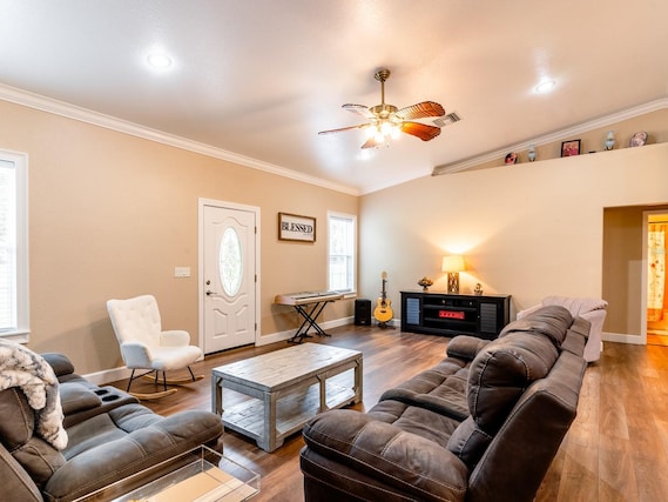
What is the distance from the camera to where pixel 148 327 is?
363cm

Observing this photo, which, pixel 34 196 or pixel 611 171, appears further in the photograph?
pixel 611 171

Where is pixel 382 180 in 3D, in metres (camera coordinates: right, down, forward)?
(0.89, -1.32, 6.81)

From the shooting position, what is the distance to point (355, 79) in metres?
3.34

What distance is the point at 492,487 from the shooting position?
3.86ft

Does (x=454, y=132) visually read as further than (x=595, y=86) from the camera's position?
Yes

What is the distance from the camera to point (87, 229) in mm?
3459

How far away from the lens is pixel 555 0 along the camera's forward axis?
8.96ft

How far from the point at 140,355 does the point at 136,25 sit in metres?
2.60

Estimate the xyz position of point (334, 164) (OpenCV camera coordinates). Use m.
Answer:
(-0.01, -1.36, 5.65)

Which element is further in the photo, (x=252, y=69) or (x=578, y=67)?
(x=578, y=67)

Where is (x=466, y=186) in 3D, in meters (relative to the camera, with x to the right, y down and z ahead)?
(2.23, -1.09, 6.22)

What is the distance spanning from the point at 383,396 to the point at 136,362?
2.28m

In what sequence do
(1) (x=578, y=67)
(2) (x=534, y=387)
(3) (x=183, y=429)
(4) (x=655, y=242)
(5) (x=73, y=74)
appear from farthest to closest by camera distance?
(4) (x=655, y=242)
(1) (x=578, y=67)
(5) (x=73, y=74)
(3) (x=183, y=429)
(2) (x=534, y=387)

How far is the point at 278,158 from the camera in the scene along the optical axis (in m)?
5.17

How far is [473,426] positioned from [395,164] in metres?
5.11

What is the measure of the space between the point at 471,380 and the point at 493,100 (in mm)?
3915

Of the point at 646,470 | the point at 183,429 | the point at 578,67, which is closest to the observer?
the point at 183,429

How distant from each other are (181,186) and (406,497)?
402 centimetres

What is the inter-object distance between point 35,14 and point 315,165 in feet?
12.4

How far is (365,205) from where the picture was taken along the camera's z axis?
734cm

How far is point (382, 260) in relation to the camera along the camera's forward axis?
708cm

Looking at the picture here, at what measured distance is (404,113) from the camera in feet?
9.99
